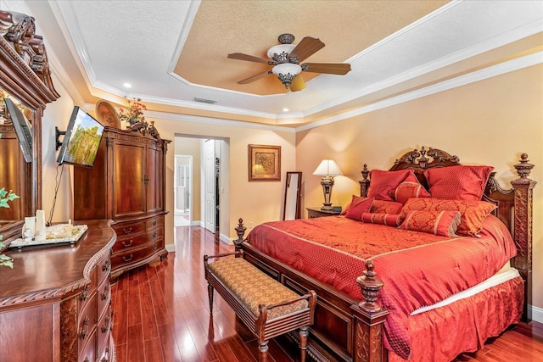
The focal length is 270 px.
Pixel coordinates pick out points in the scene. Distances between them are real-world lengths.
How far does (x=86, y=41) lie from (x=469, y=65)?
12.7 ft

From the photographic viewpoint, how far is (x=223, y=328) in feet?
8.04

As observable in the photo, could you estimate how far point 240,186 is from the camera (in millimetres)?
5543

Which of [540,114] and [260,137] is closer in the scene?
[540,114]

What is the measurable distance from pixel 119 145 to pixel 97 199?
0.75 meters

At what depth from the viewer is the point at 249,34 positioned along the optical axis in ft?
8.32

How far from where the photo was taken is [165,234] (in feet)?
16.0

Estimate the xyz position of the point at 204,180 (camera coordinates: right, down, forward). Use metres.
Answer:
(-1.80, -0.02, 7.27)

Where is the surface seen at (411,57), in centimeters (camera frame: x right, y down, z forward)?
(154, -137, 296)

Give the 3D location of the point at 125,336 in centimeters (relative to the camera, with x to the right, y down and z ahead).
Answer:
(-125, 133, 230)

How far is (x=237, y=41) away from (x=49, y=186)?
2.35 metres

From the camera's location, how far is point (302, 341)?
1830 millimetres

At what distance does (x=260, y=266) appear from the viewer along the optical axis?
2717 millimetres

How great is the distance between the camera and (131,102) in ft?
13.5

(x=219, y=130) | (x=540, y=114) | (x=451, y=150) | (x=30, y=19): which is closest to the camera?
(x=30, y=19)

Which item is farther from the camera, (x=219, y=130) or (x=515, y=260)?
(x=219, y=130)

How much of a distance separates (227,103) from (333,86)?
1917 mm

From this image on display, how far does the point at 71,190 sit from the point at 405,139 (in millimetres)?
4522

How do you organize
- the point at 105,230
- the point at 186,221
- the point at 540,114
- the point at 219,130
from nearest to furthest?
the point at 105,230 → the point at 540,114 → the point at 219,130 → the point at 186,221

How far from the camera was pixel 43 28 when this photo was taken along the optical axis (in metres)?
2.09

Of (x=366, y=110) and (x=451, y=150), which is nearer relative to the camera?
(x=451, y=150)

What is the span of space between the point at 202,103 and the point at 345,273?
395 centimetres

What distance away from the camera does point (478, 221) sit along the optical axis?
2.41 metres
